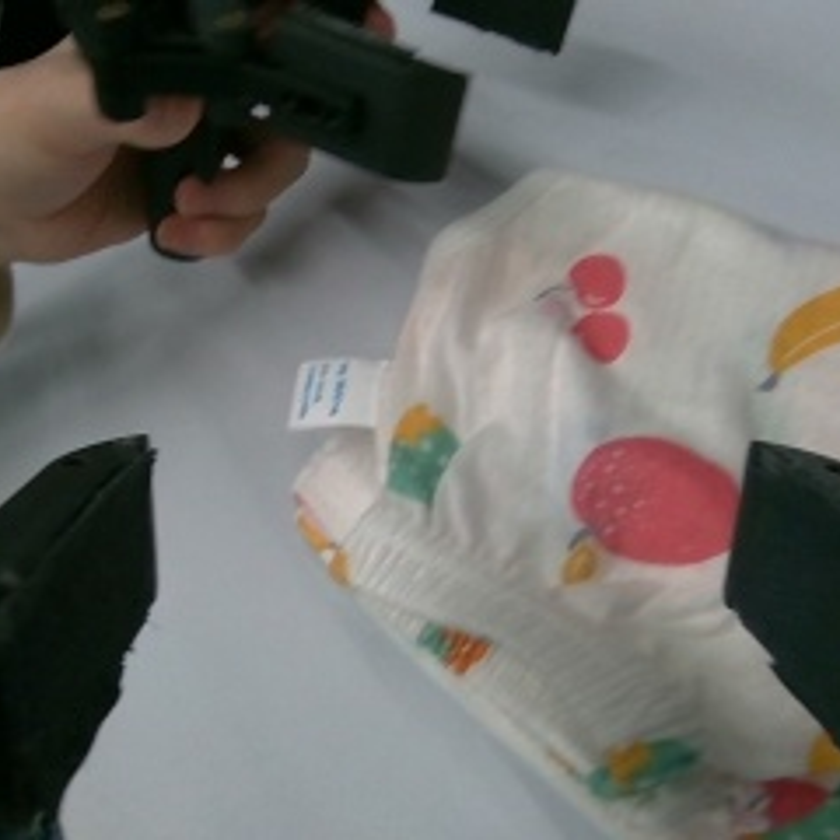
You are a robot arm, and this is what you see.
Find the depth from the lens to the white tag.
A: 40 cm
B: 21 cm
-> B
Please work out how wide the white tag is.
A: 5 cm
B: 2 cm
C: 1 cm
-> B
